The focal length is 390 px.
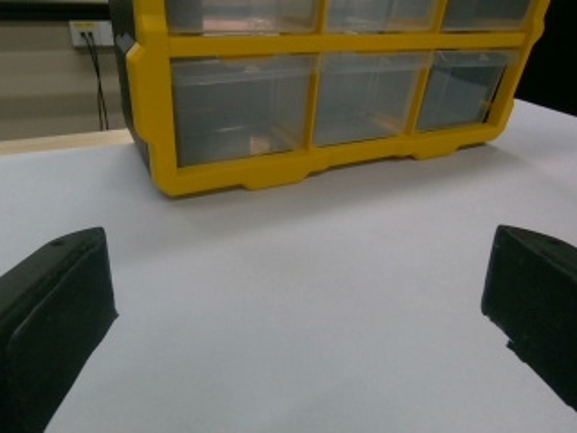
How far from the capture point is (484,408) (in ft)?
0.608

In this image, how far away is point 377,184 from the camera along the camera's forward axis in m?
0.359

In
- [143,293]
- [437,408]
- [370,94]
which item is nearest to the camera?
[437,408]

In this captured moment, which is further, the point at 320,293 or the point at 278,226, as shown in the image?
the point at 278,226

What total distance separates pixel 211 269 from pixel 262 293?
3.6 cm

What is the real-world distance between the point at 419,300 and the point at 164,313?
0.148 metres

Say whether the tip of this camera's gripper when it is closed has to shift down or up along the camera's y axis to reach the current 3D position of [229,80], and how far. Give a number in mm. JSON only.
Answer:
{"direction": "up", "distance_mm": 104}

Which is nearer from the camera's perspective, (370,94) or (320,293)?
(320,293)

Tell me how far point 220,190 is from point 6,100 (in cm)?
124.1

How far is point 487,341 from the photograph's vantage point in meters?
0.220

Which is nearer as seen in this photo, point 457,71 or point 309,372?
point 309,372

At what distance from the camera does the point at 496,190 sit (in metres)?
0.374

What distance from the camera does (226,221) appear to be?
285 millimetres

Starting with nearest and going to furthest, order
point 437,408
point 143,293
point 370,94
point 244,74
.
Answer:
point 437,408 < point 143,293 < point 244,74 < point 370,94

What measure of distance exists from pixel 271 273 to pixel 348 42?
0.193 meters

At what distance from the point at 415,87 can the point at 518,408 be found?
0.286 metres

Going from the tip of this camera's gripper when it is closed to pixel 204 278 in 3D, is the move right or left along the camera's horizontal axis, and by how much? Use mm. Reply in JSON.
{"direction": "left", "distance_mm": 51}

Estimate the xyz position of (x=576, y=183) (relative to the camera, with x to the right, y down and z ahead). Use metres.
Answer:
(0.281, -0.033, 0.405)

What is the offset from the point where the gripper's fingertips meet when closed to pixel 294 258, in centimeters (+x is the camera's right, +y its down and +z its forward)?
(0.3, 2.0, 14.5)

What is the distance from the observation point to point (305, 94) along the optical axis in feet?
1.061

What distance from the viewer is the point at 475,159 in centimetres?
42.9

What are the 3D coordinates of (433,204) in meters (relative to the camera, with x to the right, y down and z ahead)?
(0.121, -0.010, 0.338)

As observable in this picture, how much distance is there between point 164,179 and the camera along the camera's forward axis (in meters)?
0.286

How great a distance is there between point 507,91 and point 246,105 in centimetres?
29.9

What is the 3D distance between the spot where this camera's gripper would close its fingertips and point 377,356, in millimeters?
117

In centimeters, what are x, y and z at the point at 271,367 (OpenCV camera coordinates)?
(-0.9, 7.3, 18.9)

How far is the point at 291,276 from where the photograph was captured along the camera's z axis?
24.4 centimetres
